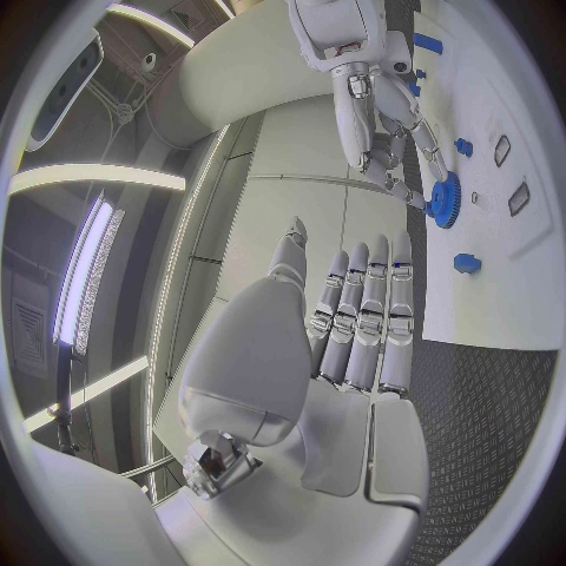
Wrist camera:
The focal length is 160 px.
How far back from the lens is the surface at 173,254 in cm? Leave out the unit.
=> 154
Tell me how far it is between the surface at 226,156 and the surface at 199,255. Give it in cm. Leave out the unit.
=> 140
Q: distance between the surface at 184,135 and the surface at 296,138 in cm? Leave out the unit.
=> 145
